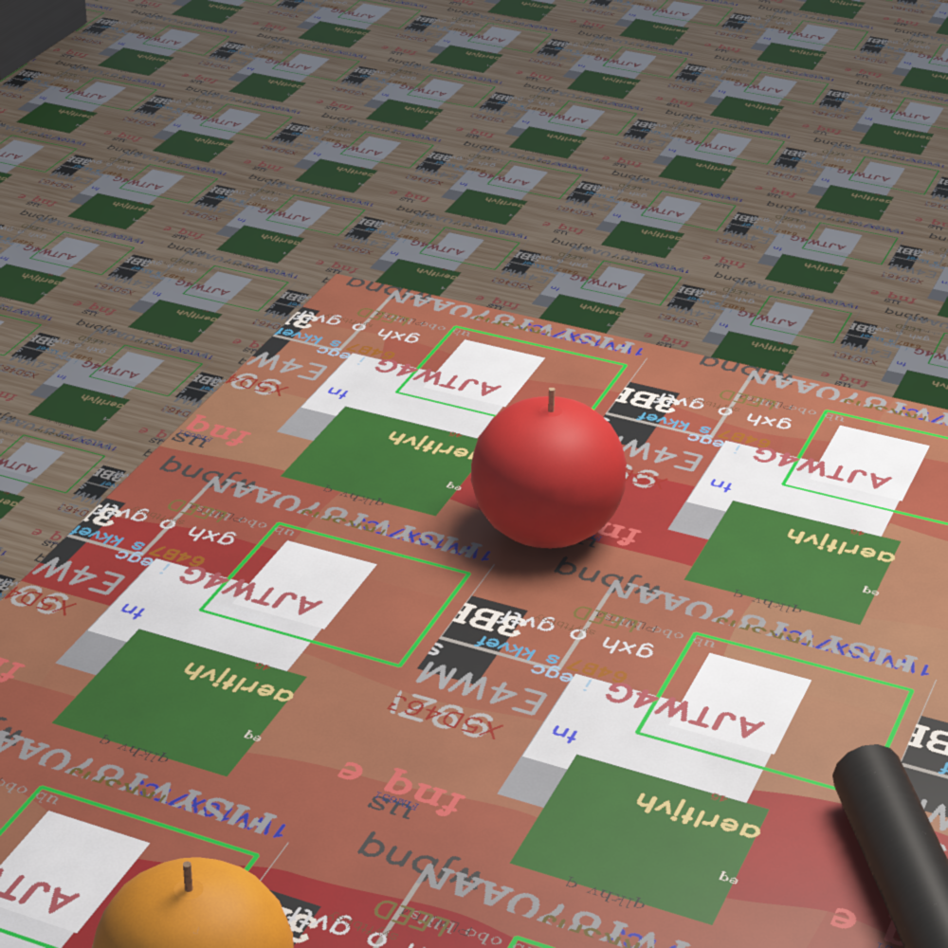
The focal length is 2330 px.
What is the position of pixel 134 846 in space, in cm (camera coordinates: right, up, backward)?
(-11.7, -12.8, -80.3)

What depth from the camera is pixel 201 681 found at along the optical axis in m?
0.880

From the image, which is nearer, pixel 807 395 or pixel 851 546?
pixel 851 546

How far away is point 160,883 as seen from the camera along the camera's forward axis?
707mm

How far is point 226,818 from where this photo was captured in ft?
2.675

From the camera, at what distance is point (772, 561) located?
3.120ft

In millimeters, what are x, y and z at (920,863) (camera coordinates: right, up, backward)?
(146, -128, -764)

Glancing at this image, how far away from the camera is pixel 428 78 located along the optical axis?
9.550 ft

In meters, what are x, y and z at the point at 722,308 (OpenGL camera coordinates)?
(0.259, 0.172, -2.426)

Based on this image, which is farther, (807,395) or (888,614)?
(807,395)

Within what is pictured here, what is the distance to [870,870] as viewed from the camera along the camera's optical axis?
787 millimetres

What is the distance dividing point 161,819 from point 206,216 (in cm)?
182.6

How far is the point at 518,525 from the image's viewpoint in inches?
36.68

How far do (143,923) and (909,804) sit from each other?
10.40 inches

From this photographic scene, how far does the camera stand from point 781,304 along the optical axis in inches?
95.86

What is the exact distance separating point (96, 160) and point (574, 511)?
73.84 inches

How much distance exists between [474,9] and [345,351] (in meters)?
2.090

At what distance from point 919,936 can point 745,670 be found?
0.168m

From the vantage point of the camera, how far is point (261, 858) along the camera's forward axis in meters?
0.799

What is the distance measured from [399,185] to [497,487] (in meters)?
1.763
